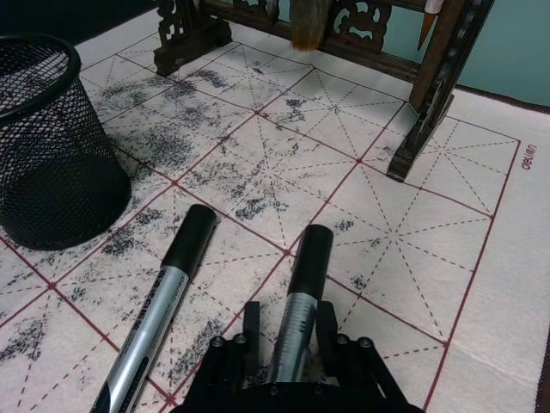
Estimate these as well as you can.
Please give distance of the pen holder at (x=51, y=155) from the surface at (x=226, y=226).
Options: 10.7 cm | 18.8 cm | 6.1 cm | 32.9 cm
10.7 cm
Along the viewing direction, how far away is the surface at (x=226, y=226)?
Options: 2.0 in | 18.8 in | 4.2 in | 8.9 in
8.9 in
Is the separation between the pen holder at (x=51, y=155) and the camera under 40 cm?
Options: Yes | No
Yes
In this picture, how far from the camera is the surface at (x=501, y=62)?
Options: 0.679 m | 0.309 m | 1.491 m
0.309 m
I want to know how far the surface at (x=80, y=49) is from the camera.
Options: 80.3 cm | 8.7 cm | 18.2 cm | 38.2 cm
38.2 cm
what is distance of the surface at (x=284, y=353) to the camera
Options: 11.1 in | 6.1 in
6.1 in
